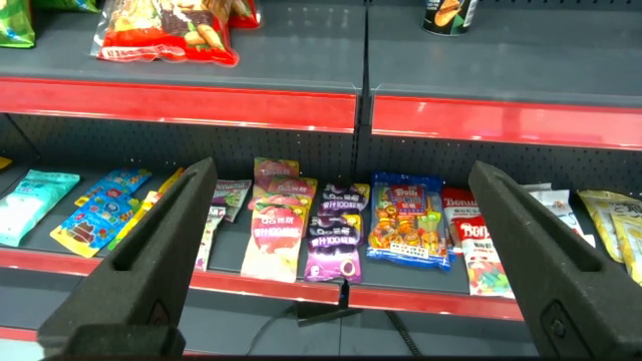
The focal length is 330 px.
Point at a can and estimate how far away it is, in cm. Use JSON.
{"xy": [446, 23], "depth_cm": 44.2}
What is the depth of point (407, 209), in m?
0.70
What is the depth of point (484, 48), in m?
0.42
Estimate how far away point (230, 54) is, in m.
0.39
